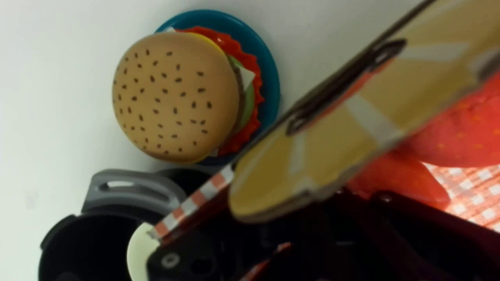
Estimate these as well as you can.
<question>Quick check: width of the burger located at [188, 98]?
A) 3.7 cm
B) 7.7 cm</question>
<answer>B)</answer>
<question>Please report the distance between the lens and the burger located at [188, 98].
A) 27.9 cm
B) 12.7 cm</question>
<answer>B)</answer>
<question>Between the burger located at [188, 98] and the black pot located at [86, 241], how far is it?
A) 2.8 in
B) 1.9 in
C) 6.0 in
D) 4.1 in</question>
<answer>D)</answer>
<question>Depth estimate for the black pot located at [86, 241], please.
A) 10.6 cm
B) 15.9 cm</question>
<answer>B)</answer>
